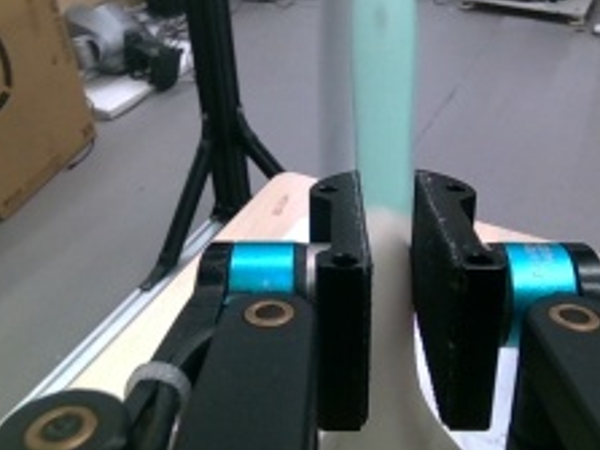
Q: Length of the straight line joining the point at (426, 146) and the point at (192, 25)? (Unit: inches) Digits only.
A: 36.7
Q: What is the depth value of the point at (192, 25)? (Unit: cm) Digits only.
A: 138.3
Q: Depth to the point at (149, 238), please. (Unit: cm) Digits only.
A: 169.8
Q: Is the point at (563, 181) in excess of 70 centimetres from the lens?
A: yes
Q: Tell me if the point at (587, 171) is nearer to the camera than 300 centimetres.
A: yes
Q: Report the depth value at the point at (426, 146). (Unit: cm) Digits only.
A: 197.4
